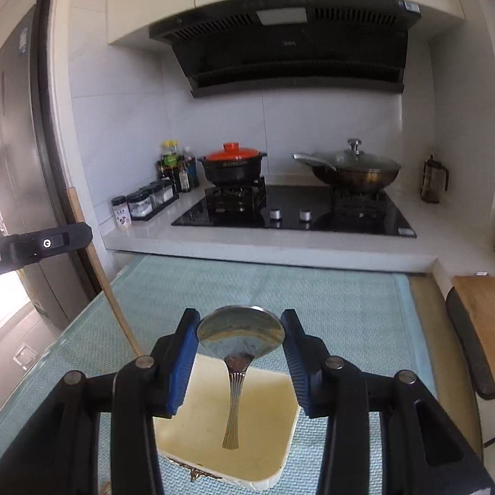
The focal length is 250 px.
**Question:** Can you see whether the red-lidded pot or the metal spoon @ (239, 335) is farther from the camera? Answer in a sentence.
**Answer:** I think the red-lidded pot.

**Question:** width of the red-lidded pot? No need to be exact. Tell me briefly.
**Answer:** 203 mm wide.

